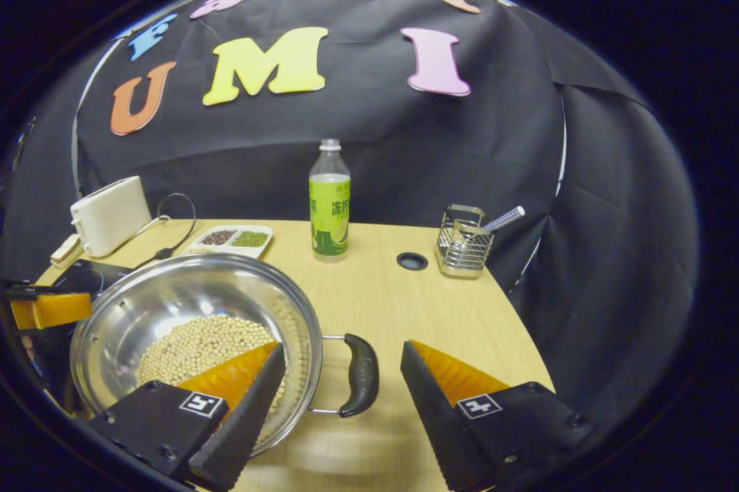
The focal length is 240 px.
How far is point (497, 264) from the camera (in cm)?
73.2
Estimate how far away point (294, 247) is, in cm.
43.4
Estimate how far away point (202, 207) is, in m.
0.63
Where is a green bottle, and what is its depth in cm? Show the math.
Position in the image: (328, 201)
Edge pixels: (309, 197), (350, 197)
Size in pixels = 350 − 309 = 41 px
True size ≈ 6.0 cm
Distance from the camera = focal length × true size / size in pixels = 240 × 6.0 / 41 = 35.1 cm
